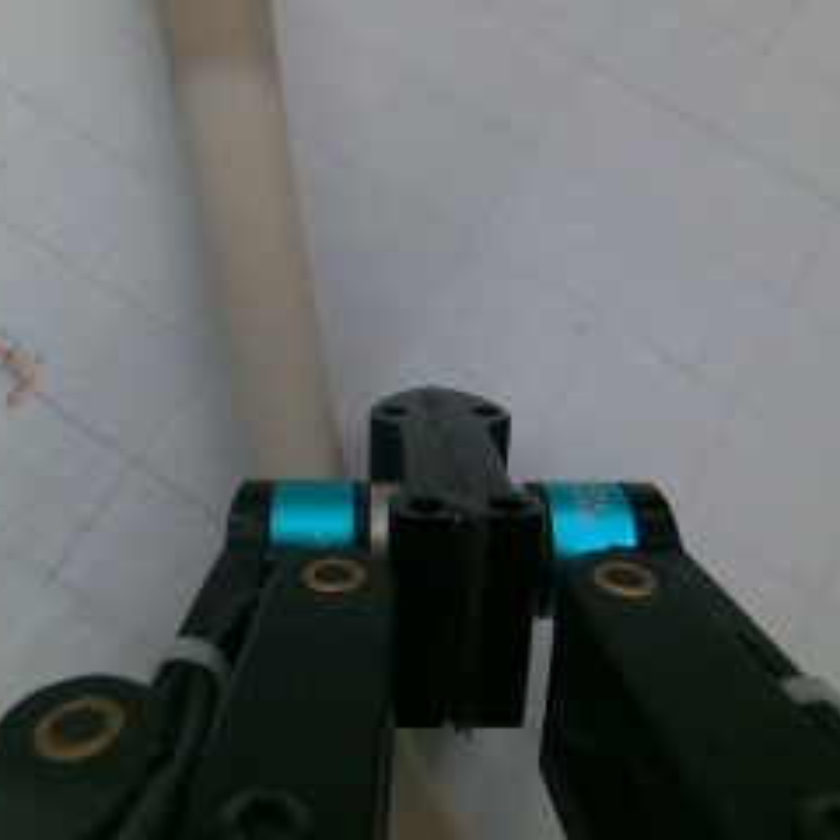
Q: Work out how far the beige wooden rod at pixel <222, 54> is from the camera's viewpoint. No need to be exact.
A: 13 centimetres
